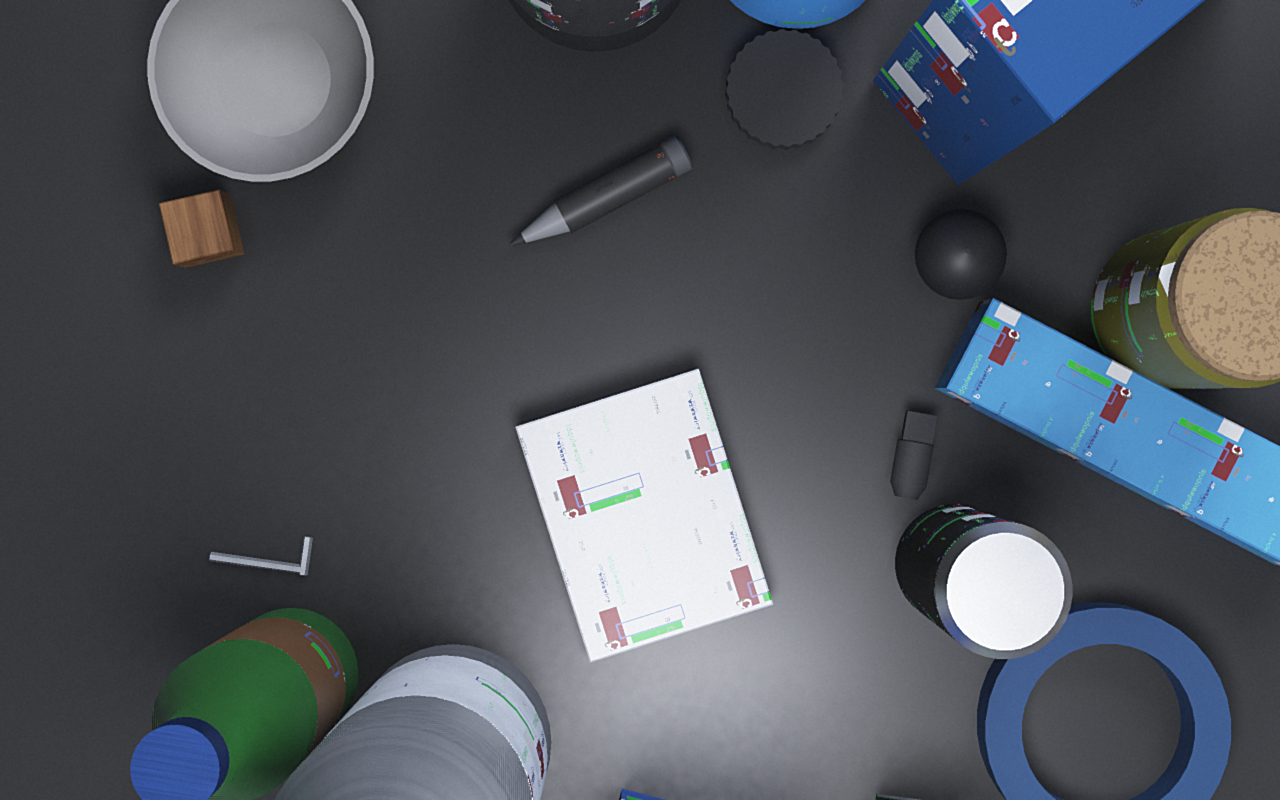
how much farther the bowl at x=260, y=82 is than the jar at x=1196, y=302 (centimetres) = 13.7
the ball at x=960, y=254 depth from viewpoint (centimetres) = 88.2
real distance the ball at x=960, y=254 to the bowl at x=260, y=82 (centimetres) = 31.9
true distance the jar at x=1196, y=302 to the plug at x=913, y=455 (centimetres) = 16.8
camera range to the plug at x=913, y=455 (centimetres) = 90.7
